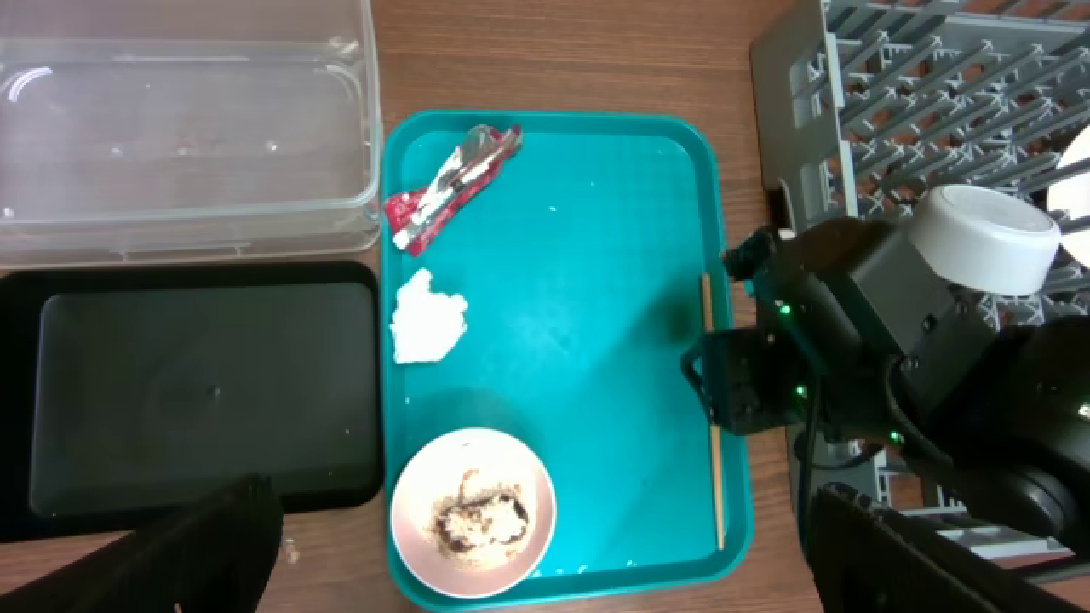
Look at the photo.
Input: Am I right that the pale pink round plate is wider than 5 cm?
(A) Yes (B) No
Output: (A) Yes
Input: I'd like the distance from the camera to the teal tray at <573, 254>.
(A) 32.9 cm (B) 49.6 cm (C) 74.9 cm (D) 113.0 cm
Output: (B) 49.6 cm
